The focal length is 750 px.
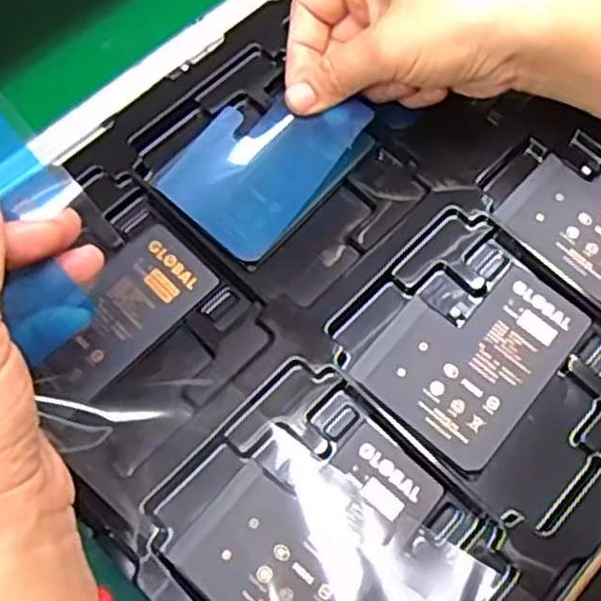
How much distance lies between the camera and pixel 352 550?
296 mm

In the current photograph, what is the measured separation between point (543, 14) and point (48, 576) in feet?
0.882

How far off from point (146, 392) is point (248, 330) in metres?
0.049

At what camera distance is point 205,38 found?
1.442ft

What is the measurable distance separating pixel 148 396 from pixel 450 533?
0.133 metres

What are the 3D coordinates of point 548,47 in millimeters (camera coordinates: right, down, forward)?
(103, -105, 302)

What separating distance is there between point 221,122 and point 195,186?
34 mm

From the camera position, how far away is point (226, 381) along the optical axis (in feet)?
1.053

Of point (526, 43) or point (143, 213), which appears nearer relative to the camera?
point (526, 43)

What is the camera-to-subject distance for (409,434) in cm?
31.1

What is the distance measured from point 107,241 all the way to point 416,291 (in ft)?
0.464

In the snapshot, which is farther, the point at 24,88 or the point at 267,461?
the point at 24,88

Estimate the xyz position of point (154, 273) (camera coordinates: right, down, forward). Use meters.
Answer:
(-0.064, -0.012, 0.337)

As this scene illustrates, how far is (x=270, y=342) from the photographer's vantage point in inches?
12.74

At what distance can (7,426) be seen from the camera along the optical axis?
8.56 inches

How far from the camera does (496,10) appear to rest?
0.967ft

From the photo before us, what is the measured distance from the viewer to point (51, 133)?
0.414 meters

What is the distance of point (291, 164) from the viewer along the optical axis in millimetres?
355

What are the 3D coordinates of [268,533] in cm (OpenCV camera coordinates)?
(-1.2, 9.0, 30.0)

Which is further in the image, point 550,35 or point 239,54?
point 239,54

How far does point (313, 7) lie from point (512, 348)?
6.91 inches

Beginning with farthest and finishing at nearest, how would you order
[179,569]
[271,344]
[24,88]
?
[24,88]
[271,344]
[179,569]

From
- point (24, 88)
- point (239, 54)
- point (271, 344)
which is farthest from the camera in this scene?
point (24, 88)
